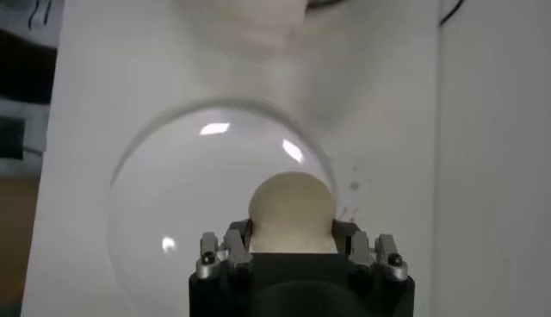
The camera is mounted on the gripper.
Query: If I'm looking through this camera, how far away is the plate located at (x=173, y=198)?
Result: Around 15.6 inches.
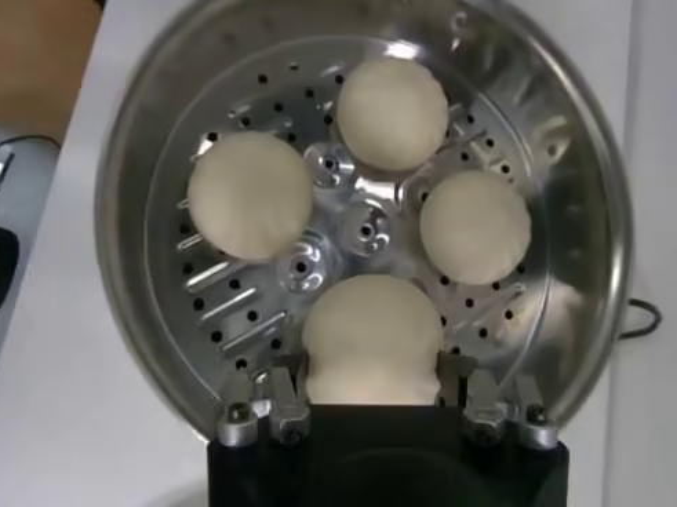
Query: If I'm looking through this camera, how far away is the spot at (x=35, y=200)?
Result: Around 35.8 inches.
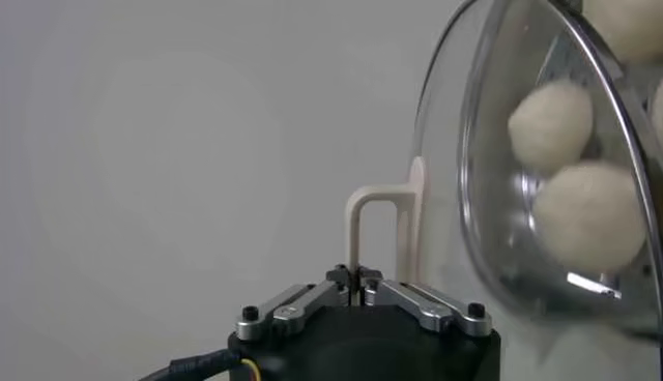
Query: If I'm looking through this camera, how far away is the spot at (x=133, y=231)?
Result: Around 24.6 inches.
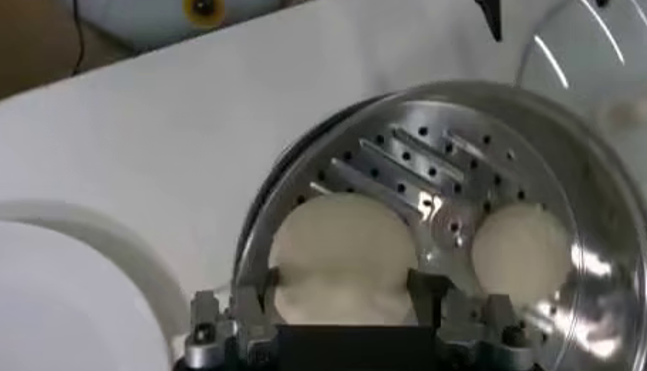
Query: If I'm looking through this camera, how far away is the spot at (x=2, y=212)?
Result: Around 17.7 inches.
